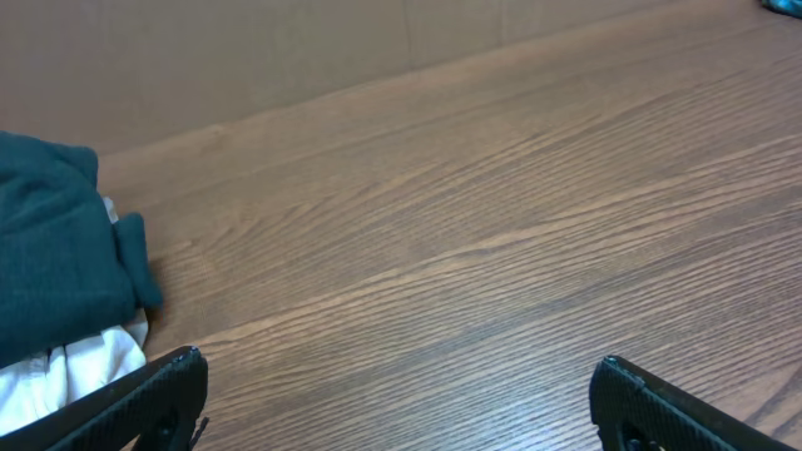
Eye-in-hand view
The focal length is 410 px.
What is the lateral distance, with direction, from the gripper tips to the cloth at (54, 377)?
203 millimeters to the left

Along the viewing direction, how far away is the cloth at (54, 377)?
236 millimeters

left/right distance from the fingertips to the dark fabric at (68, 290)
211 millimeters to the left

